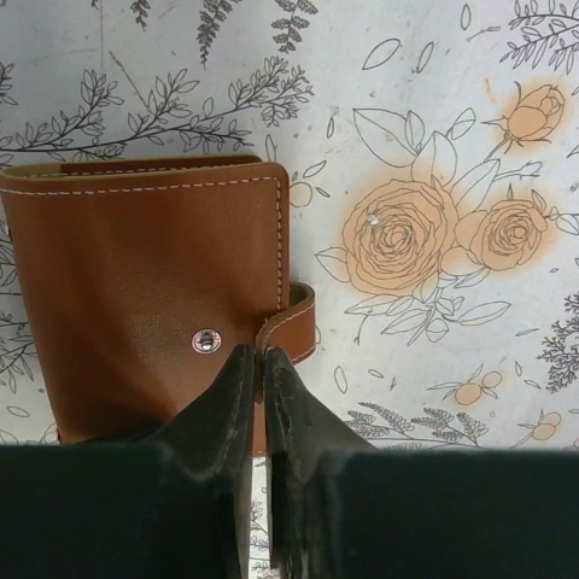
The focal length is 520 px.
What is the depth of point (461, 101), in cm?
15.8
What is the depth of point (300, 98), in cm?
14.9
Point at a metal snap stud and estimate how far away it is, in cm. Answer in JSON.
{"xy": [206, 340], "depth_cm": 15.5}
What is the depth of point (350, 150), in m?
0.16
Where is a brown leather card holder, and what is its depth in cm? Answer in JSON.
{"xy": [153, 238], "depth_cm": 13.7}
